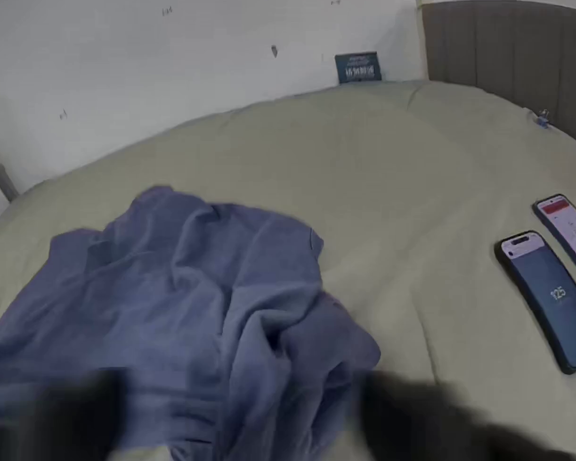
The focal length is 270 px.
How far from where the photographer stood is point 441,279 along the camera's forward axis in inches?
8.47

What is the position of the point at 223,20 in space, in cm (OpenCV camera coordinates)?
(-20.1, -78.5, 77.8)

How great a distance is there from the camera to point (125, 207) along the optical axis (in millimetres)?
433

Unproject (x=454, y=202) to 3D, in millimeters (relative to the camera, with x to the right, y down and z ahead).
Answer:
(200, -35, 284)

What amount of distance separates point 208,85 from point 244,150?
60.7cm

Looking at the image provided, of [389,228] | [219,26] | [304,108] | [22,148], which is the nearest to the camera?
[389,228]

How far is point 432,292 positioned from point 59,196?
98.9cm

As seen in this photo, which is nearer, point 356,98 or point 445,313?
point 445,313

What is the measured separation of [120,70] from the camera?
2.673ft

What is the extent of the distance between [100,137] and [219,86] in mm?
592

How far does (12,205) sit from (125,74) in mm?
934

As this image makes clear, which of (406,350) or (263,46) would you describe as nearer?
(406,350)

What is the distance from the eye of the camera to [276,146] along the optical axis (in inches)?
19.82

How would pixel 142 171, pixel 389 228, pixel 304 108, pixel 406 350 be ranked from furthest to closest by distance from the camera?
pixel 304 108 > pixel 142 171 > pixel 389 228 > pixel 406 350

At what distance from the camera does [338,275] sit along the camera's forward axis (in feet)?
0.785

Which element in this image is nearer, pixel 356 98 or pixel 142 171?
pixel 142 171

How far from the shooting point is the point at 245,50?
86.1 centimetres

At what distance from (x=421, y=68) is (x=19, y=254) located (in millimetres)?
1498

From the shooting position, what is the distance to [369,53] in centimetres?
89.8

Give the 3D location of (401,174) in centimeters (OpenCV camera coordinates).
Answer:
(15.6, -7.8, 34.7)

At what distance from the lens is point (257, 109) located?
84.5 centimetres

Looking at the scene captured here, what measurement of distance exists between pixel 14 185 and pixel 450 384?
6.393ft

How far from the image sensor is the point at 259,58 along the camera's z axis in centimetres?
88.6
